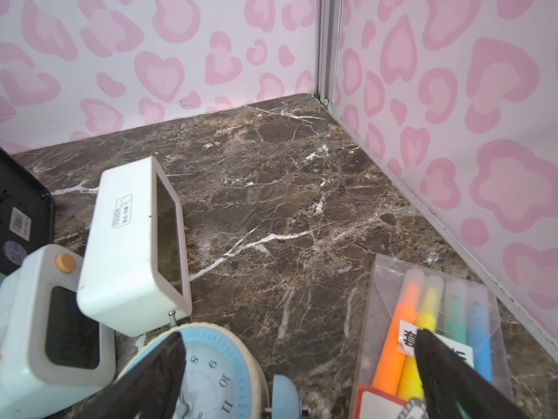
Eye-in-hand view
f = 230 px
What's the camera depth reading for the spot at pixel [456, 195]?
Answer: 27.9 cm.
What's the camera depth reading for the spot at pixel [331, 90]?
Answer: 48.7 cm.
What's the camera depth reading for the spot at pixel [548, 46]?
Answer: 17.0 cm.
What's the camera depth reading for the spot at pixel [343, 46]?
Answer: 42.1 cm.
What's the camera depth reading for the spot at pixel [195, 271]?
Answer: 23.7 cm.
